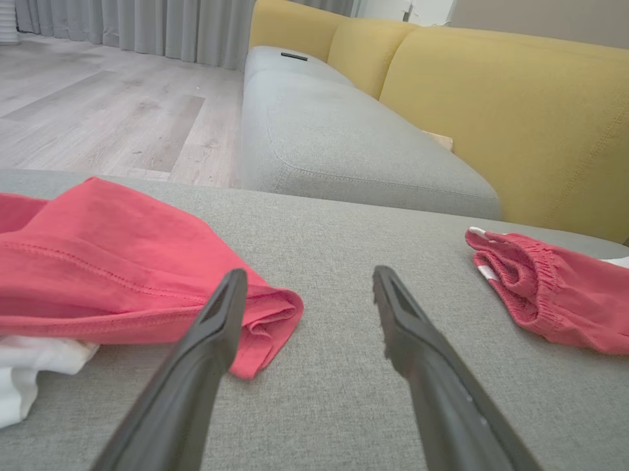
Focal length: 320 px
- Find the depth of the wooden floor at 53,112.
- 139.9cm
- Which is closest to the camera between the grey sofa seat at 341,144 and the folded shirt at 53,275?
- the folded shirt
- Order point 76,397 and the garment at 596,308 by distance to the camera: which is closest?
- point 76,397
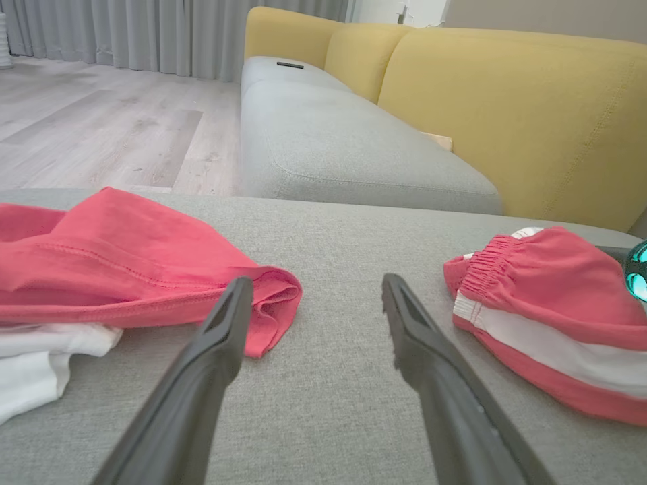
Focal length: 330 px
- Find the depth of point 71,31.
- 287.0cm
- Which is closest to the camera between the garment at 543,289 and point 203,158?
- the garment at 543,289
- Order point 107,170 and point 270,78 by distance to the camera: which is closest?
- point 107,170
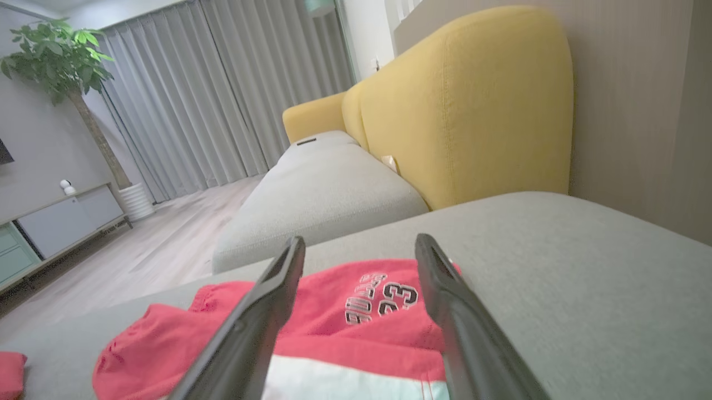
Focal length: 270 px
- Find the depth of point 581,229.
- 31.7cm
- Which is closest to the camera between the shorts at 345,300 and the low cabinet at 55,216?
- the shorts
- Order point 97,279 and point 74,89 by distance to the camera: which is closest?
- point 97,279
